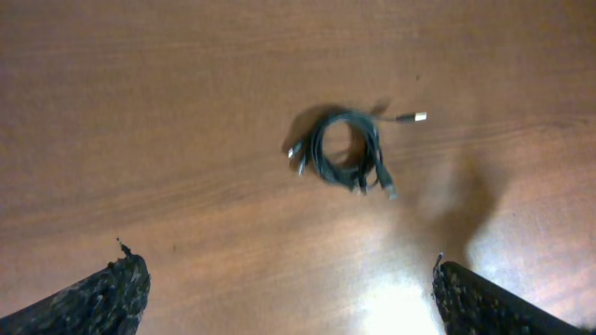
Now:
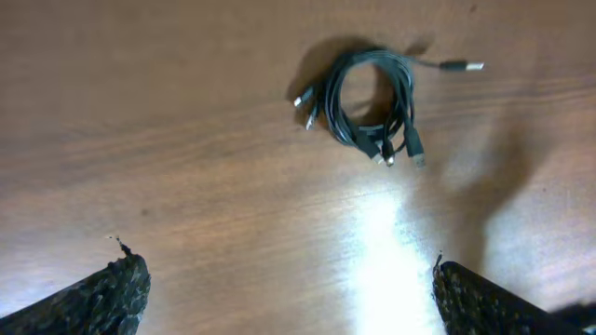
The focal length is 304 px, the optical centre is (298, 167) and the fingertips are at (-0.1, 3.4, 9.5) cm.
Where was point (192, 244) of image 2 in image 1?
[212, 274]
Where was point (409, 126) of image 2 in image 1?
[378, 164]
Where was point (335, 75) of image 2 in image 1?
[317, 131]
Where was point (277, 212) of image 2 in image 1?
[281, 244]
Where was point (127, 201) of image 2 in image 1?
[162, 240]
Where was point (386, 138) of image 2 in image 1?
[361, 175]
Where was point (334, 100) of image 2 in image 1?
[318, 148]
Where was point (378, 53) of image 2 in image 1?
[348, 114]
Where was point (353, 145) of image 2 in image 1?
[337, 184]
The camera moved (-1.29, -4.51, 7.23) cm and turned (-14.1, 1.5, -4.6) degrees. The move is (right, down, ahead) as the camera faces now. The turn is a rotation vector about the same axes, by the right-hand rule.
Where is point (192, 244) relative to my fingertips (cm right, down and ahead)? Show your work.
Same point in image 1: (212, 274)
Lens distortion: small
Corrected for the turn = (212, 274) rotated by (14.1, -1.5, 4.6) degrees = (203, 189)
Parallax in y = 189 - 244 = -55 px
Pixels from centre = 189 - 167 = 22 px
Depth = (focal length * move down - pixels from centre * move ahead) / parallax = (304 * (-4.51) - 22 * 7.23) / (-55) = (-1371.04 - 159.06) / (-55) = -1530.1 / (-55) = 27.8 cm
Right of the camera = (x - centre x) * depth / focal length = (192 - 298) * 27.8 / 304 = -9.7 cm
Down from the camera = (y - centre y) * depth / focal length = (244 - 167) * 27.8 / 304 = 7.0 cm
From the fingertips = (right, down, depth) - fingertips = (-9.7, 7.0, 27.8) - (-0.1, 3.4, 9.5) = (-9.6, 3.6, 18.3) cm
Between the fingers? no
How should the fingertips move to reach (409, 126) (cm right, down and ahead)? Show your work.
Same point in image 1: (378, 164)
Lens distortion: small
Corrected for the turn = (378, 164) rotated by (14.1, -1.5, 4.6) degrees = (375, 94)
Parallax in x = 375 - 409 = -34 px
Pixels from centre = 375 - 298 = 77 px
Depth = (focal length * move right - pixels from centre * move ahead) / parallax = (304 * (-1.29) - 77 * 7.23) / (-34) = (-392.16 - 556.71) / (-34) = -948.87 / (-34) = 27.9 cm
Right of the camera = (x - centre x) * depth / focal length = (409 - 298) * 27.9 / 304 = 10.2 cm
Down from the camera = (y - centre y) * depth / focal length = (126 - 167) * 27.9 / 304 = -3.8 cm
From the fingertips = (right, down, depth) - fingertips = (10.2, -3.8, 27.9) - (-0.1, 3.4, 9.5) = (10.3, -7.2, 18.4) cm
Between the fingers? no
